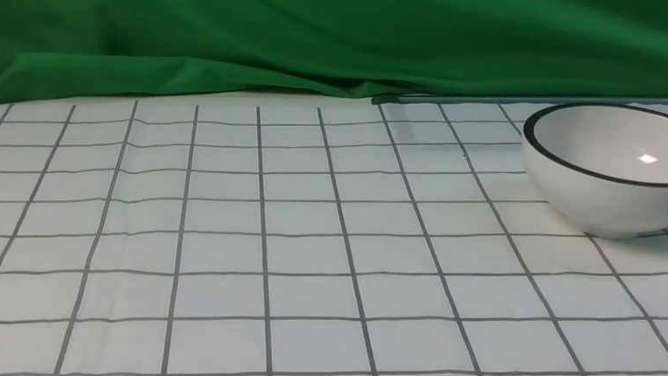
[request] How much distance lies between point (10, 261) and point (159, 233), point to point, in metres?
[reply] Somewhere around 0.084 metres.
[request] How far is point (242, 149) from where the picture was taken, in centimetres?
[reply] 56.9 centimetres, roughly.
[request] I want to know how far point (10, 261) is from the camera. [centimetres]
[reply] Point (10, 261) sits about 42.5 centimetres away.
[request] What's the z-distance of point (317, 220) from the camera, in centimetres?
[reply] About 48.3 centimetres.
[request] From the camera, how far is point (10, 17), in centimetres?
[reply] Maybe 63.5 centimetres.
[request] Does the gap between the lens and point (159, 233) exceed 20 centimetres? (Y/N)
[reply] Y
